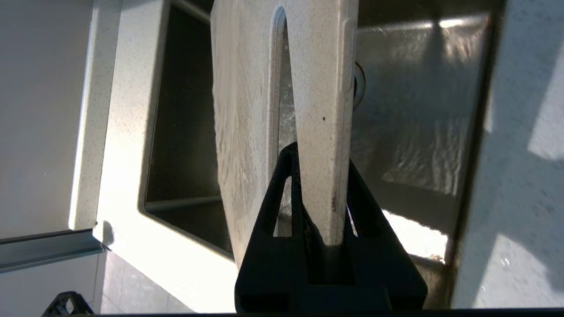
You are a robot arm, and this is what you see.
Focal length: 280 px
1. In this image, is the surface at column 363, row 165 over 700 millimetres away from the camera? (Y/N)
N.
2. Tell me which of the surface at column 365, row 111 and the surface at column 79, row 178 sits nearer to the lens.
The surface at column 365, row 111.
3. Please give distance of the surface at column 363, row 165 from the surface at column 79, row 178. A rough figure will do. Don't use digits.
Five hundred seventy-five millimetres.
